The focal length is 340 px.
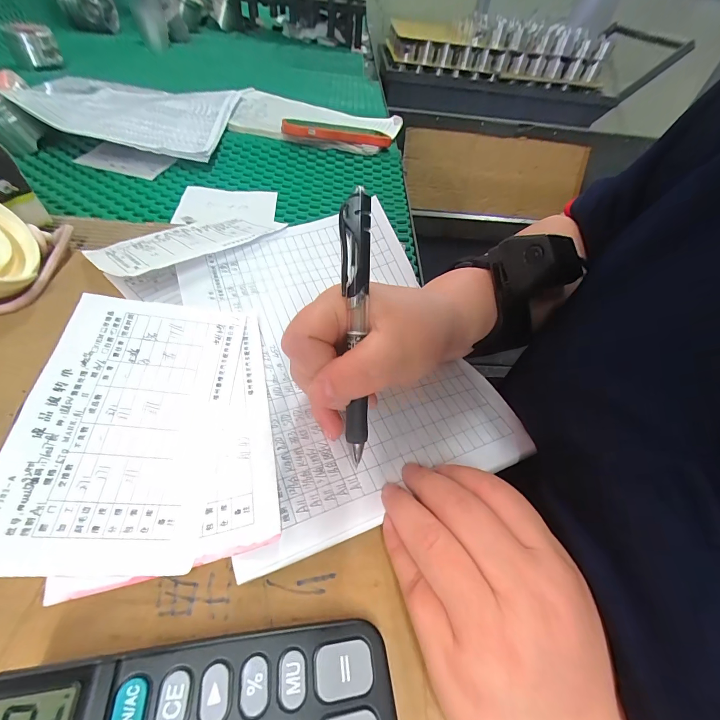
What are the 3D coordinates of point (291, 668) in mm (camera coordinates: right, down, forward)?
(-27, 121, 135)

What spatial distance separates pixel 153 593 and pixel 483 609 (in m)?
0.148

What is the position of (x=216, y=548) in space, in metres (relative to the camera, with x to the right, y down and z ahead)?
(-0.069, 0.090, 0.165)

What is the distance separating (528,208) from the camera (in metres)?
1.477

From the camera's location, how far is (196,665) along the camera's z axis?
0.132 m

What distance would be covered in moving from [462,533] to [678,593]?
0.071m

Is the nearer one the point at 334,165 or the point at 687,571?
the point at 687,571

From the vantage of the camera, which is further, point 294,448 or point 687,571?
point 294,448

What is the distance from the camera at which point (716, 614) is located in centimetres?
10.8

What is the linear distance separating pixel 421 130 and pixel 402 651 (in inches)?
67.80

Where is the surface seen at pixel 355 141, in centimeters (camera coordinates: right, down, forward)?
(-0.7, -31.9, 50.4)

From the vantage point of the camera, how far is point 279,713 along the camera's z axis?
128mm

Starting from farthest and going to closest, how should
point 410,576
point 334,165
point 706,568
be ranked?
point 334,165, point 410,576, point 706,568

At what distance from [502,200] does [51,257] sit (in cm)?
157.6

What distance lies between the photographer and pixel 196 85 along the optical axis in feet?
3.747

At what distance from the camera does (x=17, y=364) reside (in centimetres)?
23.0

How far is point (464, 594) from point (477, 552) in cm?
1.6

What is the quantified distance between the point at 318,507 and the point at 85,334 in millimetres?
171

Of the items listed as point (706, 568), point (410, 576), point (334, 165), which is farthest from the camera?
point (334, 165)

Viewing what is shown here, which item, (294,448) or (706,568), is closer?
(706,568)

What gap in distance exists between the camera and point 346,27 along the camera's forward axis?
5.073 ft

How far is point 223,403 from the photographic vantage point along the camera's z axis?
20.3cm

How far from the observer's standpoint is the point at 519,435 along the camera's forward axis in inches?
8.82
